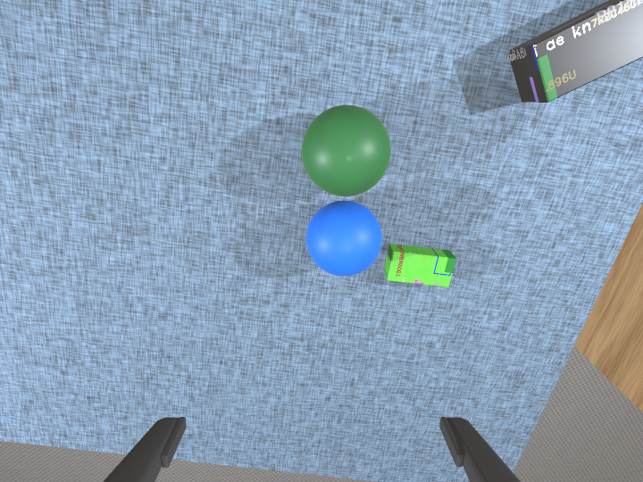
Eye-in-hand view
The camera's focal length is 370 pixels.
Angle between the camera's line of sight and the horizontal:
69 degrees
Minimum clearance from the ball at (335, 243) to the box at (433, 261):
16 millimeters
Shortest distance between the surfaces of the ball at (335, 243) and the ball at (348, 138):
5 millimeters
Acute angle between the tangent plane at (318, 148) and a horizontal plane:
40 degrees
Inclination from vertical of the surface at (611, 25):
90 degrees
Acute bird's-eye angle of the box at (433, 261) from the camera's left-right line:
7 degrees
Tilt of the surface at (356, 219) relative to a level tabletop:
52 degrees
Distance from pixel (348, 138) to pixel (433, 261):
131 millimeters
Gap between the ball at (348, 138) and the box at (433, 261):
60 millimeters
